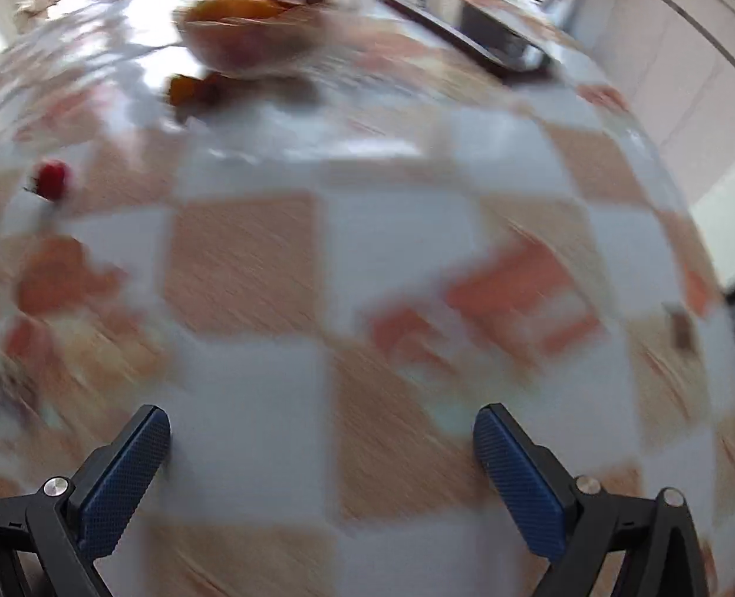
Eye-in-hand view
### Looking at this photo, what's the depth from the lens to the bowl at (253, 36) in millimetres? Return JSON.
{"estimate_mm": 138}

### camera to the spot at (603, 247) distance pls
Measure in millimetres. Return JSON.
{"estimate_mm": 151}

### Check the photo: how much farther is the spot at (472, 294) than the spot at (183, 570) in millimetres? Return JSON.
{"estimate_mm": 48}

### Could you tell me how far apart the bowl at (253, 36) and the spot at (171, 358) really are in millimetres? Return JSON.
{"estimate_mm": 155}

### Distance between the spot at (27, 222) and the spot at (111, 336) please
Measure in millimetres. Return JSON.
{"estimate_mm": 105}

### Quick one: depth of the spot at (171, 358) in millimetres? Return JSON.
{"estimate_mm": 113}

